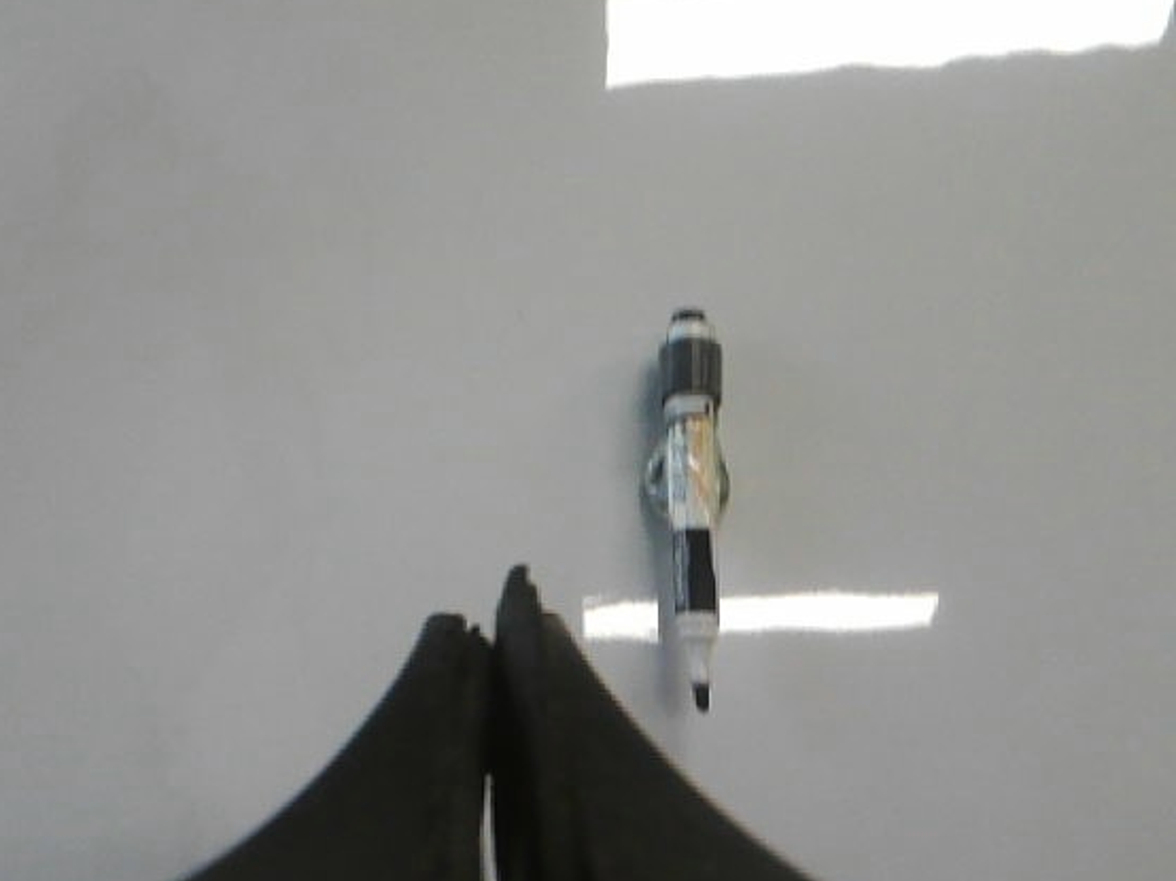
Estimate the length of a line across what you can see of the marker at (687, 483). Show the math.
Real size ≈ 13.0 cm
Edge pixels: (687, 308), (687, 674)
Size in the image = 674 - 308 = 366 px
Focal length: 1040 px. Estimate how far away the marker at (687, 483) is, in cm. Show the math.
Depth = focal length · real size / size in the image = 1040 · 13.0 / 366 = 36.9 cm
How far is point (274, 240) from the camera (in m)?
0.405
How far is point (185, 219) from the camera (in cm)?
40.8
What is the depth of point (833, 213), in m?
0.405
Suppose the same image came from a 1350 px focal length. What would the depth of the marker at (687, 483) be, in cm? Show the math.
Depth = focal length · real size / size in the image = 1350 · 13.0 / 366 = 48.0 cm
